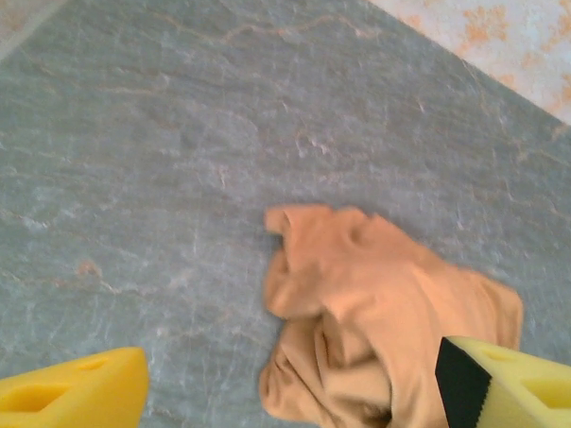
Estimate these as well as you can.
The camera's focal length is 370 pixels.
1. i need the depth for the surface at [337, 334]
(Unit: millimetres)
About 248 millimetres
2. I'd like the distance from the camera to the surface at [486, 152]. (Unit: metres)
About 0.432 metres
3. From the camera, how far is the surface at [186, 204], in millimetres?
About 340 millimetres
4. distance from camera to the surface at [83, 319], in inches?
About 11.6 inches
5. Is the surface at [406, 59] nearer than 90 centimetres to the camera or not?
Yes
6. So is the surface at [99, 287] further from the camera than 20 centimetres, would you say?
Yes
